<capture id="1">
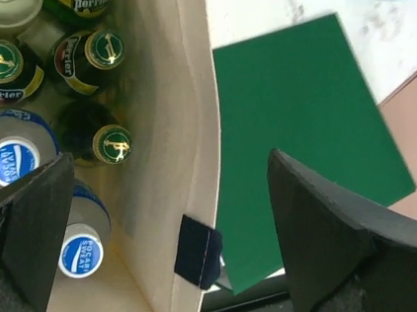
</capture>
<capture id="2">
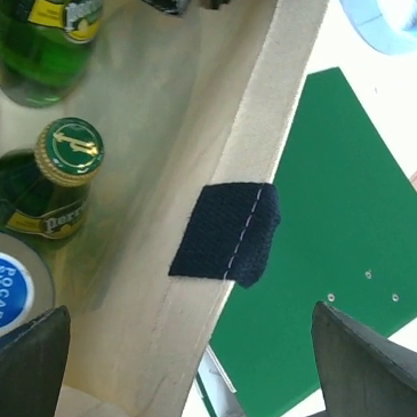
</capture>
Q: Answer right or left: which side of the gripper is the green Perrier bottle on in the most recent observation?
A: Left
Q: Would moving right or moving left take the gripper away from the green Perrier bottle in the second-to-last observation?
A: Right
